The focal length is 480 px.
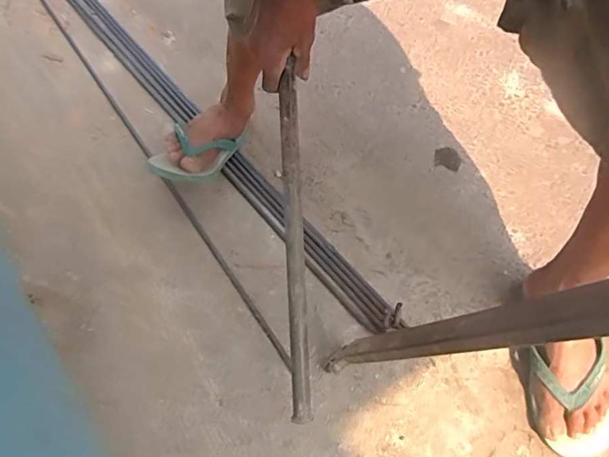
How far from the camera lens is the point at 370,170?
2.940ft

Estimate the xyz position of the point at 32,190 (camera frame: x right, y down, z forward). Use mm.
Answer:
(-497, -69, 861)

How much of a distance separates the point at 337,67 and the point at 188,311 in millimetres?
620

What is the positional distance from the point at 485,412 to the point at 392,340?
0.246 meters

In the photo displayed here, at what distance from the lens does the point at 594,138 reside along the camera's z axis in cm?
51.2

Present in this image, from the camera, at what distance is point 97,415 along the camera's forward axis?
648 mm

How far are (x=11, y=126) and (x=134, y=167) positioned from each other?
27.0cm

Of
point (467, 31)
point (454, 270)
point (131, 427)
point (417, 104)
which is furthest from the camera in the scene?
point (467, 31)

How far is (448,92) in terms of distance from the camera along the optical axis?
0.992 metres

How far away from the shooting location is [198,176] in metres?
0.813

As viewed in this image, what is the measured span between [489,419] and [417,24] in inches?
34.09

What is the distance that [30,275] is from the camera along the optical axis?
29.67 inches

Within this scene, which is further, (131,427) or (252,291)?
(252,291)

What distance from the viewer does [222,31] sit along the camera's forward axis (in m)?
1.094

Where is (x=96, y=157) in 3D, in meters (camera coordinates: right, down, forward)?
(-0.408, -0.140, 0.930)

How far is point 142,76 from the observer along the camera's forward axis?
1.071 metres

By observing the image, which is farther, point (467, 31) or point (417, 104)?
point (467, 31)

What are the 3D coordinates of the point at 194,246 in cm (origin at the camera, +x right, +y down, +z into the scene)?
(-18.7, 3.0, 80.7)

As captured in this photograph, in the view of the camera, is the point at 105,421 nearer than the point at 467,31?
Yes

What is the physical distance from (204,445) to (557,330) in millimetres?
504

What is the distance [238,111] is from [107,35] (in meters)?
0.561

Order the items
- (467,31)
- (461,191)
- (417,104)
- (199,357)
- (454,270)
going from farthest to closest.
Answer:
(467,31) → (417,104) → (461,191) → (454,270) → (199,357)

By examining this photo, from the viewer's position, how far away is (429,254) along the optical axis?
80.1 centimetres
